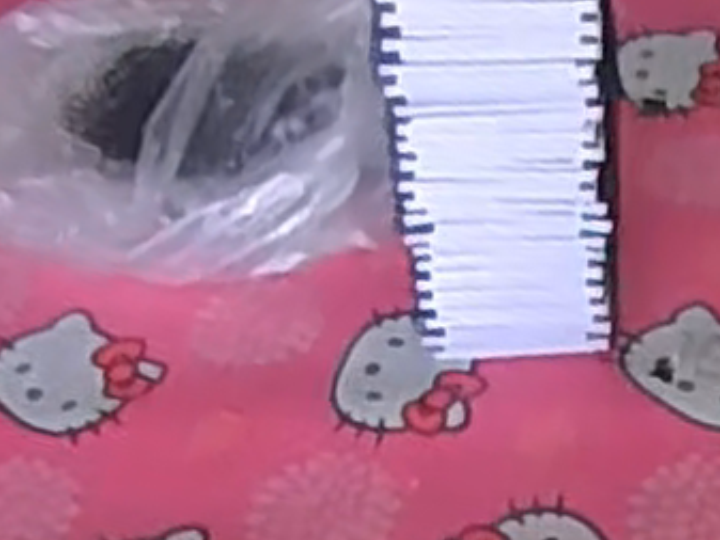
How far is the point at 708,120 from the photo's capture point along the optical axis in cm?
91.3

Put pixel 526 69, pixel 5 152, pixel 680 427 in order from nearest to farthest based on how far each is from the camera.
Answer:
1. pixel 526 69
2. pixel 680 427
3. pixel 5 152

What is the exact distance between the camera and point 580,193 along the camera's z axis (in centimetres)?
71.3

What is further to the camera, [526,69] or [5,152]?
[5,152]

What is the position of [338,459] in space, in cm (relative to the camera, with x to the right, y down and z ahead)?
(-0.9, 8.9, 76.8)

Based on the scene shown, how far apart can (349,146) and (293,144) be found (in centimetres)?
5.9

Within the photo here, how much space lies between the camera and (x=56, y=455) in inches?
31.55

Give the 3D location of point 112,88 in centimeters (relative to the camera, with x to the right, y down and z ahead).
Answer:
(-14.5, -10.8, 97.8)

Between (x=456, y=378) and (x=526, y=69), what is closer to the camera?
(x=526, y=69)

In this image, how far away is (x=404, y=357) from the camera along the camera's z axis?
81.0cm

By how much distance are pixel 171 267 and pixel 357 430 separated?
0.443ft

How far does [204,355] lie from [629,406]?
219mm

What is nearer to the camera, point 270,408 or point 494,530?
point 494,530

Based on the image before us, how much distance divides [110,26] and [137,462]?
0.886 feet

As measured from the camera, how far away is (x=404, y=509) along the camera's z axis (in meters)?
0.74

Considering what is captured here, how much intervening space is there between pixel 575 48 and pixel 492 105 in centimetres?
4.6

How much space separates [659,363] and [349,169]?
0.18 meters

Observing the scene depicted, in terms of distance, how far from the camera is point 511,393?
2.562 feet

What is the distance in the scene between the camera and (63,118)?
95.7cm

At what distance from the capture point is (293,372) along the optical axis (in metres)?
0.81

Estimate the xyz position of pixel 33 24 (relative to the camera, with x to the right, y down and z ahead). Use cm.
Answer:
(-18.3, -13.9, 93.9)

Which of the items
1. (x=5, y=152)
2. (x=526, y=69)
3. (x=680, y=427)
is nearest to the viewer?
(x=526, y=69)

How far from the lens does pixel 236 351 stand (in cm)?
83.4
